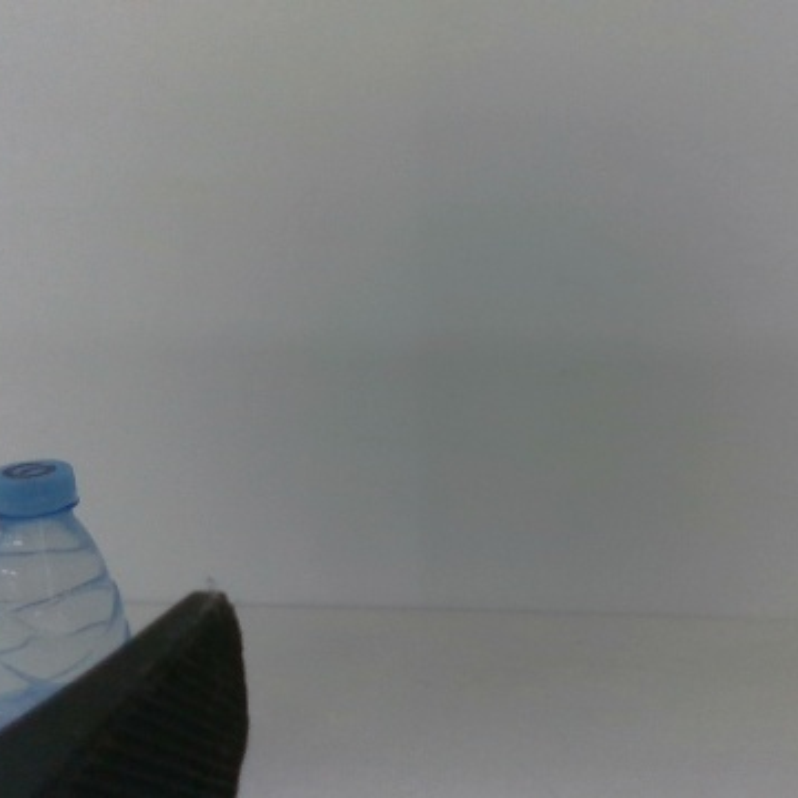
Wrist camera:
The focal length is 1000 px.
Q: Is the bottle @ [47, 623] leftward or rightward of the gripper?
A: Left, that's it.
Q: Along the gripper's forward direction, how far do the fingertips have left to the bottle @ [47, 623] in millimeters?
A: Still 241 millimetres.
